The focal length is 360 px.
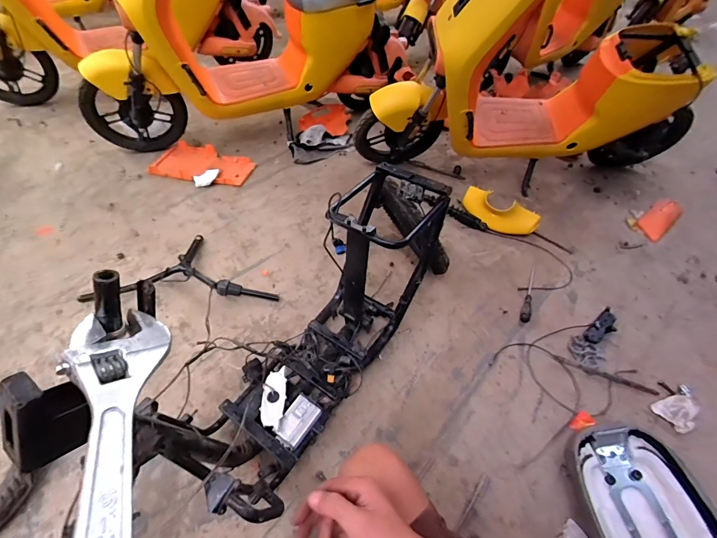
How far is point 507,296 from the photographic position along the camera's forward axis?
4.082 ft

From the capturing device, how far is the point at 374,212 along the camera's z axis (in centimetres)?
146.4

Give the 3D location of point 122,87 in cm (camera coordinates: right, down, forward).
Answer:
(-89.1, -68.7, 135.8)

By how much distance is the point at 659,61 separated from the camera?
1339mm

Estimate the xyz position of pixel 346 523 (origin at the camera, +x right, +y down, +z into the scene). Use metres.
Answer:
(-0.011, 0.243, 0.343)

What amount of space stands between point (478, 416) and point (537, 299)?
1.601 feet

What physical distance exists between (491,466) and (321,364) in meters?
0.48

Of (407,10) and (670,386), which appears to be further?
(407,10)

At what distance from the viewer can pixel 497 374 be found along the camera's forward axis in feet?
3.41

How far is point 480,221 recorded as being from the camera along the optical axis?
4.677ft

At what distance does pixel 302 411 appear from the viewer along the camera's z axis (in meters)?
0.85

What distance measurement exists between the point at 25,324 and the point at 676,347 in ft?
6.50

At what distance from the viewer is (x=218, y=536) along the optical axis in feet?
2.47

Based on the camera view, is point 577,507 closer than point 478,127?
Yes

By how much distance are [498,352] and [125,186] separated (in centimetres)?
154.2

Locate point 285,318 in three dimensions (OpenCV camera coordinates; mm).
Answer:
(-224, 150, 1097)

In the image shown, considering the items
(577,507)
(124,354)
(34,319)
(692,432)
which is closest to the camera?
(124,354)

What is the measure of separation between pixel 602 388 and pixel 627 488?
29.4 centimetres

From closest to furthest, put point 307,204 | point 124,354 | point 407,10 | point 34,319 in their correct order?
point 124,354 < point 34,319 < point 307,204 < point 407,10

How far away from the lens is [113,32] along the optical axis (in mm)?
1780

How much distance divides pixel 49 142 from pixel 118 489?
6.576ft

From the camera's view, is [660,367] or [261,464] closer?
[261,464]

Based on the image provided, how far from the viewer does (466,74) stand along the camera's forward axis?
3.646 feet
